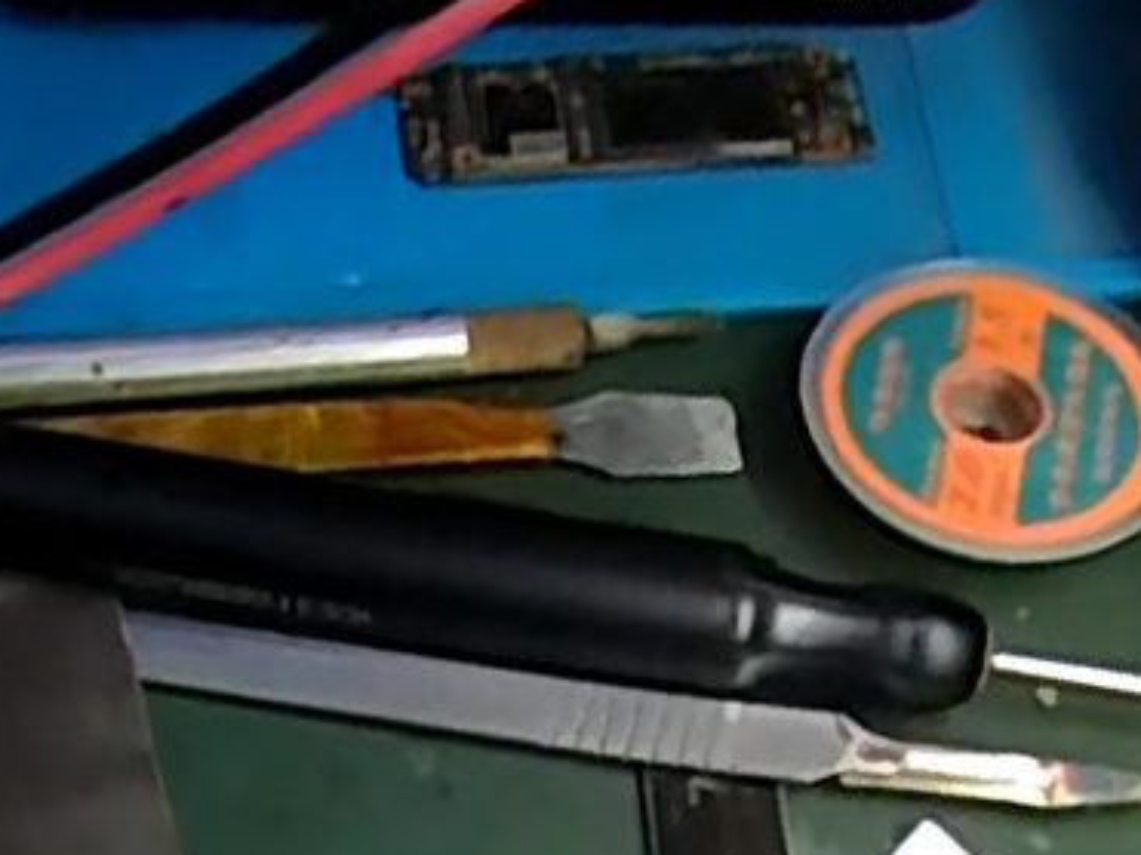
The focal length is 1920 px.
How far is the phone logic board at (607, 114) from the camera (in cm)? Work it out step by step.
Edges: (399, 129), (863, 99)
True size: about 6.2 cm
Size in pixels = sqrt((863 - 399)^2 + (129 - 99)^2) = 465 px
Depth = focal length * true size / size in pixels = 1920 * 6.2 / 465 = 25.6 cm
